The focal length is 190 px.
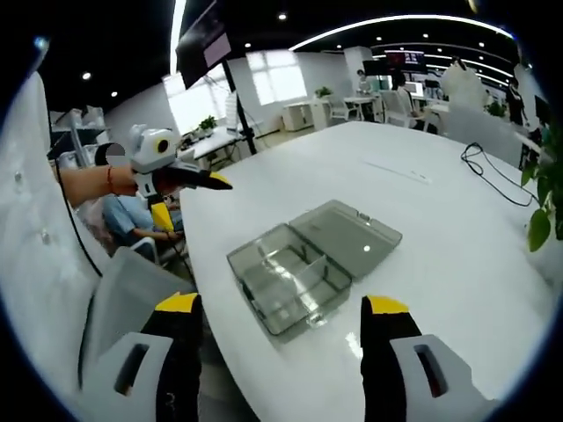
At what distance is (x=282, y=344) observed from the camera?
192 millimetres

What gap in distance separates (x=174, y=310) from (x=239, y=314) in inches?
6.02

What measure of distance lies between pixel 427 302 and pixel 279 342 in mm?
205

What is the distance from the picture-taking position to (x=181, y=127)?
12.347ft

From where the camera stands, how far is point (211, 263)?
1.121 ft

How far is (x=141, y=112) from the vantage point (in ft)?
10.139

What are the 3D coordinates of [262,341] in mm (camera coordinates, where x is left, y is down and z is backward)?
(25, 163, -199)

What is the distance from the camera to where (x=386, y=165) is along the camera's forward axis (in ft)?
1.619

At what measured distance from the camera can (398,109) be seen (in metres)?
1.576

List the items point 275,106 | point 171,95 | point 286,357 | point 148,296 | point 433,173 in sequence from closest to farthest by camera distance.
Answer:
point 286,357 < point 148,296 < point 433,173 < point 171,95 < point 275,106

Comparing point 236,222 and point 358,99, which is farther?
point 358,99

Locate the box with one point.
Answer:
[308, 263]

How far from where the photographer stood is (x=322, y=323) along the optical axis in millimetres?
204

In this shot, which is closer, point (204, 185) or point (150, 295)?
point (150, 295)

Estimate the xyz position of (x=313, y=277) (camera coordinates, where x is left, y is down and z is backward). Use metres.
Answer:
(-0.043, 0.086, -0.246)

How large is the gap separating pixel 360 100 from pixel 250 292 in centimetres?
376.2

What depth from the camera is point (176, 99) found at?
3402mm

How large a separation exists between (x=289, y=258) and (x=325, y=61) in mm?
6537
